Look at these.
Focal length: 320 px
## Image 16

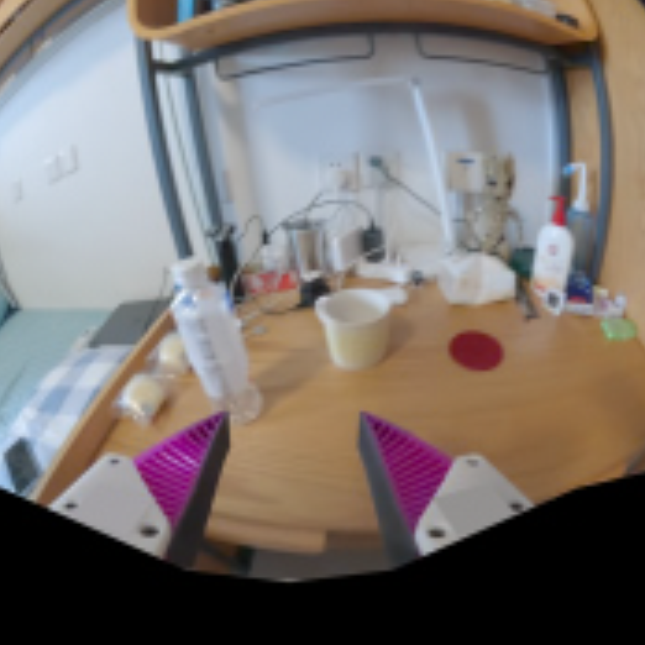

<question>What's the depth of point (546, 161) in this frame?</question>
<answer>0.529 metres.</answer>
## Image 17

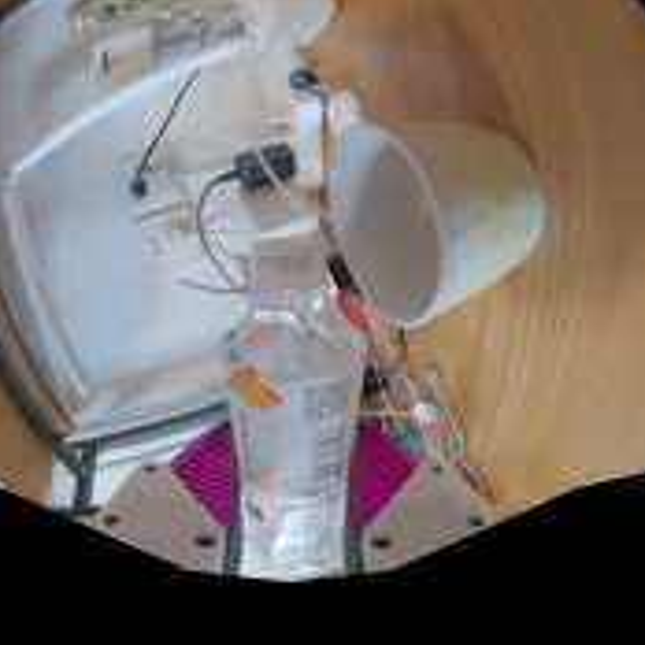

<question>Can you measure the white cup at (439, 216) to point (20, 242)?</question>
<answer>0.426 metres.</answer>
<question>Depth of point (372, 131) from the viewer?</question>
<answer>0.115 metres.</answer>
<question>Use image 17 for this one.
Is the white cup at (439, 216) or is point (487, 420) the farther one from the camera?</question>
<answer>Point (487, 420).</answer>
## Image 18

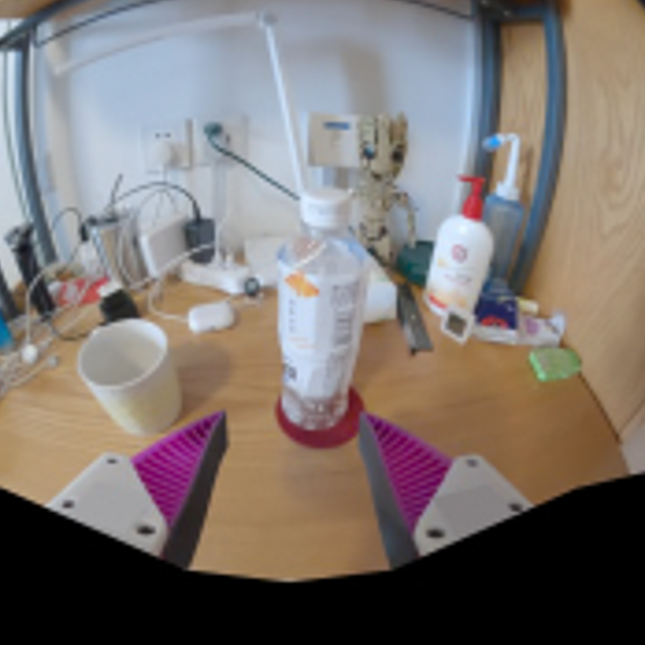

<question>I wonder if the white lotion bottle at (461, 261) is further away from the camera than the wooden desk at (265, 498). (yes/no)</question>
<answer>Yes.</answer>
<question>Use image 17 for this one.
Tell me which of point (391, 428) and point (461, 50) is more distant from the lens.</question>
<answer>Point (391, 428).</answer>
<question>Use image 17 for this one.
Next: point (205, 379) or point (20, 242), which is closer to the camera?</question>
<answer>Point (20, 242).</answer>
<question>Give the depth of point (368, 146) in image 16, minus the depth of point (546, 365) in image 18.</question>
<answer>0.248 metres.</answer>
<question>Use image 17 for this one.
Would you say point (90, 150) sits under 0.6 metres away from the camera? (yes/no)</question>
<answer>Yes.</answer>
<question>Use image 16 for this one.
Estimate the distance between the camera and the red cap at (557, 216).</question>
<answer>0.489 metres.</answer>
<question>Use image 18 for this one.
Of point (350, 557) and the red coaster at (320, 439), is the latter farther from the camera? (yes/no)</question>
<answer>Yes.</answer>
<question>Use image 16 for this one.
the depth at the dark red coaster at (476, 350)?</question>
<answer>0.478 metres.</answer>
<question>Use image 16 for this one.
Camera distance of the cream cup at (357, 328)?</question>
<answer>0.442 metres.</answer>
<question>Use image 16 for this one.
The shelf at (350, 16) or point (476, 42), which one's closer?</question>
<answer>The shelf at (350, 16).</answer>
